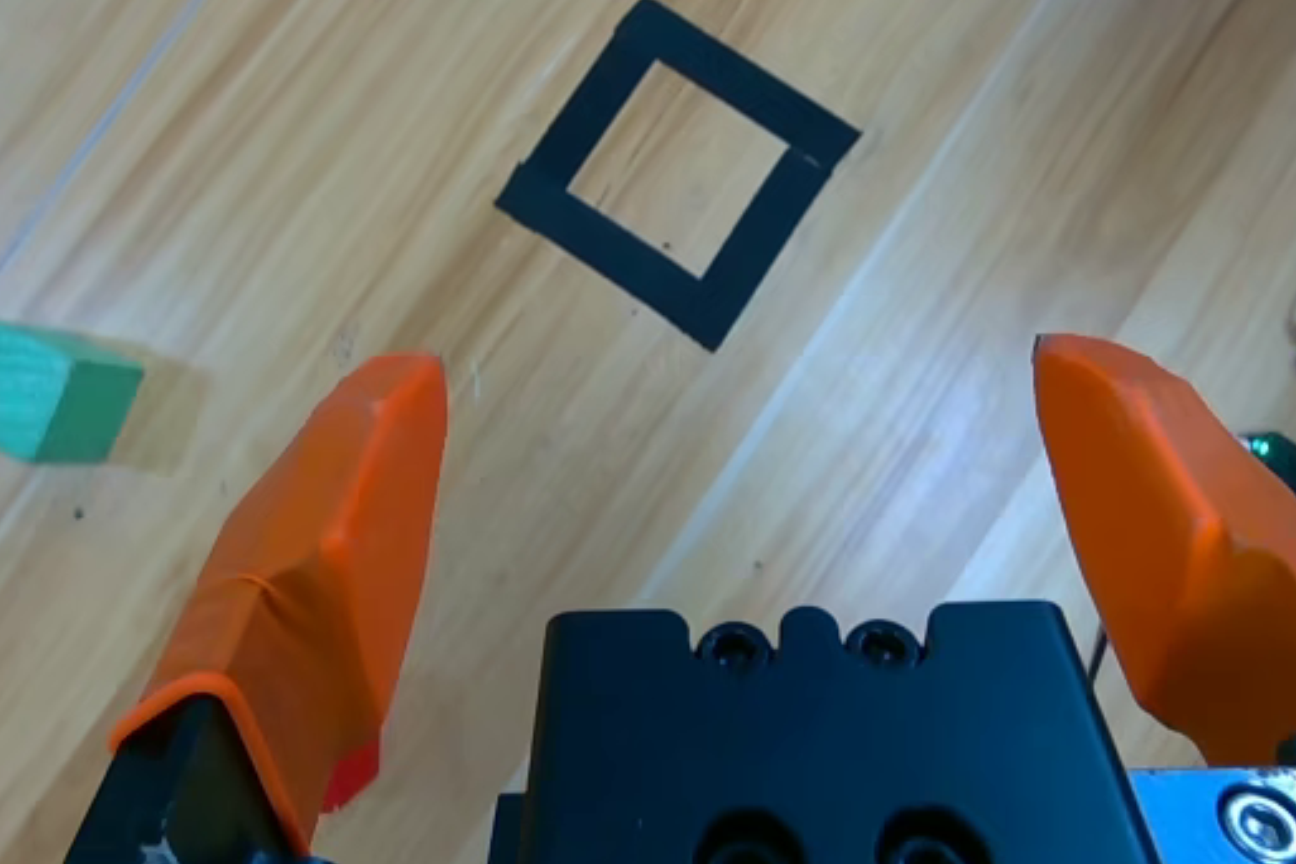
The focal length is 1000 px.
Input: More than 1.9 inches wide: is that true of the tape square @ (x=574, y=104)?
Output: yep
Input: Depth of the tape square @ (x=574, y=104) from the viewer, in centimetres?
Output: 38.8 centimetres
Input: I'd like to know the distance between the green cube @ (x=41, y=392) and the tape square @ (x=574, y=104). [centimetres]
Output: 21.7 centimetres
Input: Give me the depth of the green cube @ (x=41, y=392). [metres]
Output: 0.344 metres
